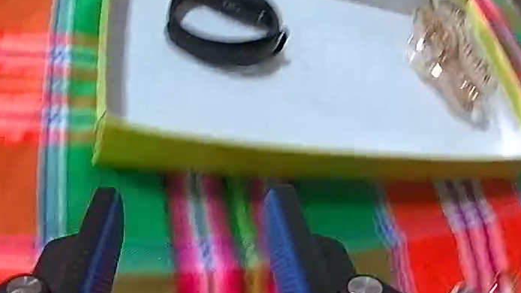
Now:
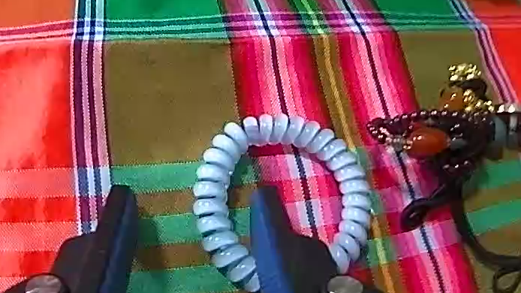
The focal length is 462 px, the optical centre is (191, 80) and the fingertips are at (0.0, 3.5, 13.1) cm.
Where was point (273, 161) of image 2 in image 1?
out of view
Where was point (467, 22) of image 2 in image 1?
[387, 237]
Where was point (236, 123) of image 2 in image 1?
out of view
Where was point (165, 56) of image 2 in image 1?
[120, 285]
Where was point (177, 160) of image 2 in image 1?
out of view
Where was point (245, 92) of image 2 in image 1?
out of view
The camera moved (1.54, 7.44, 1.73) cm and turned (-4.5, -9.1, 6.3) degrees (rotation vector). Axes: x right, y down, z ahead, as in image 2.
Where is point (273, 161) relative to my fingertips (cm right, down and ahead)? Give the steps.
Same point in image 1: out of view, so can't triangulate
Estimated depth ≈ 13.7 cm
Right of the camera = (x - centre x) * depth / focal length = (273 - 191) * 13.7 / 462 = 2.4 cm
Down from the camera = (y - centre y) * depth / focal length = (161 - 80) * 13.7 / 462 = 2.4 cm
Offset = (right, down, depth) - fingertips = (2.4, 2.4, 13.7) - (0.0, 3.5, 13.1) = (2.4, -1.1, 0.6) cm
Between the fingers? maybe
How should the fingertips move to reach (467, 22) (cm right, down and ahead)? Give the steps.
Same point in image 1: (387, 237)
Lens distortion: too large to triangulate
Estimated depth ≈ 17.6 cm
Right of the camera ≈ 12.1 cm
Down from the camera ≈ -2.5 cm
Offset = (right, down, depth) - fingertips = (12.1, -2.5, 17.6) - (0.0, 3.5, 13.1) = (12.1, -6.0, 4.5) cm
Between the fingers? no
